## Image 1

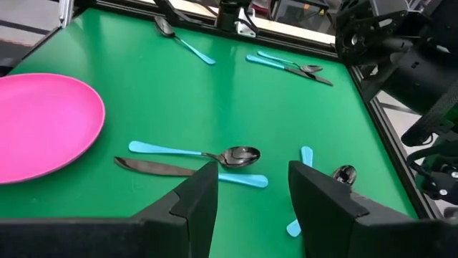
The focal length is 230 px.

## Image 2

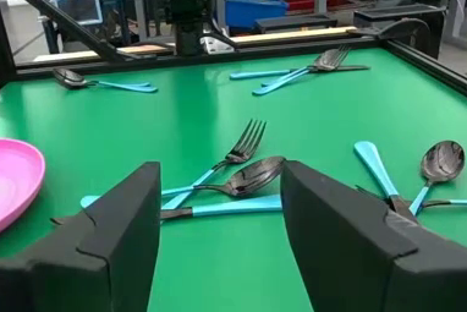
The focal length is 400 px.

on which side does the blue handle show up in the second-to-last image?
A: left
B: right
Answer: A: left
